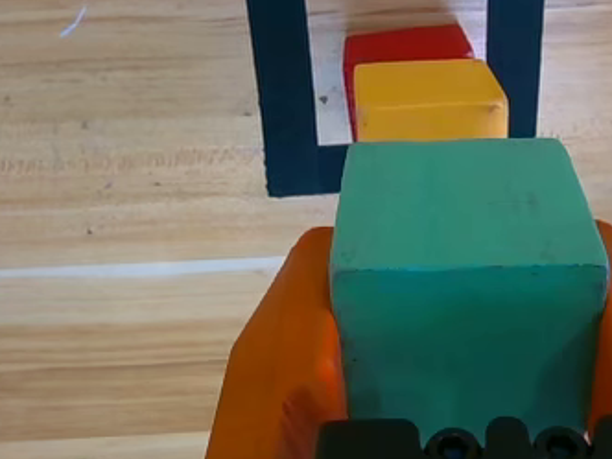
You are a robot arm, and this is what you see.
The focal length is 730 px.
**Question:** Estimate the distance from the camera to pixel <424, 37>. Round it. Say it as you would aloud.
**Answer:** Twenty-four centimetres

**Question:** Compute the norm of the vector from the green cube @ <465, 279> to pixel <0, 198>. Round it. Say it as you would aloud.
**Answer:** Twenty-three centimetres

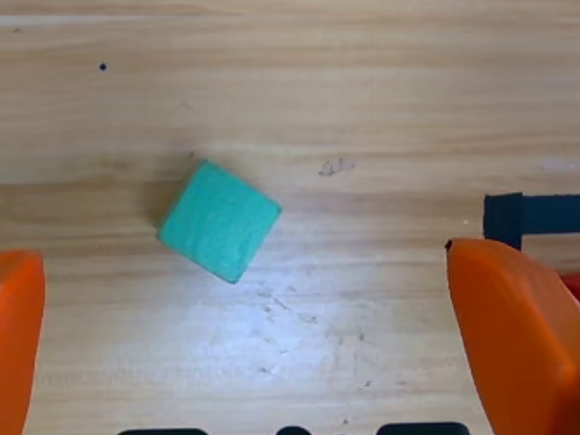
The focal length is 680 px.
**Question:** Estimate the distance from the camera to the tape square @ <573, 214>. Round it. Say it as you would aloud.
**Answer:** Thirty-seven centimetres

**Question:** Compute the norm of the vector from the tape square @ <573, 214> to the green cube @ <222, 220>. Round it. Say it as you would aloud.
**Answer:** Nineteen centimetres

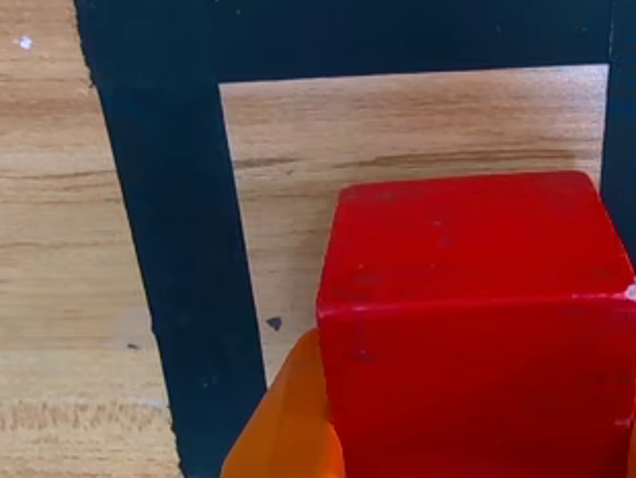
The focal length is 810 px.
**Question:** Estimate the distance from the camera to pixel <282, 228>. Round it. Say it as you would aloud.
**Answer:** Fourteen centimetres

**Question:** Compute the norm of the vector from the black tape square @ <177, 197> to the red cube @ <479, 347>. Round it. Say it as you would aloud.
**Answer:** Six centimetres

